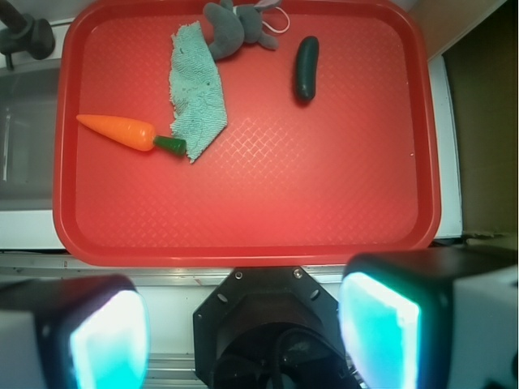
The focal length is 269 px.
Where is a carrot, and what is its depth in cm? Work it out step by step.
Position in the image: (121, 131)
Edge pixels: (128, 146), (134, 120)
Size in the image = √((134 − 128)² + (146 − 120)²) = 27 px
Real size ≈ 2.7 cm
Distance from the camera = focal length × real size / size in the image = 269 × 2.7 / 27 = 26.9 cm
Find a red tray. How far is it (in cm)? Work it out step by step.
Position in the image: (284, 203)
Edge pixels: (246, 45), (246, 265)
Size in the image = 265 − 45 = 220 px
Real size ≈ 24.0 cm
Distance from the camera = focal length × real size / size in the image = 269 × 24.0 / 220 = 29.3 cm
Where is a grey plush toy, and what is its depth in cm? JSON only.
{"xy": [235, 28], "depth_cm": 25.8}
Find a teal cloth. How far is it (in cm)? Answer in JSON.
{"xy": [196, 89], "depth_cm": 27.0}
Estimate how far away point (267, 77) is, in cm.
29.2
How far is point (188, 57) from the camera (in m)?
0.27
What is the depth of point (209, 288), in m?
0.28
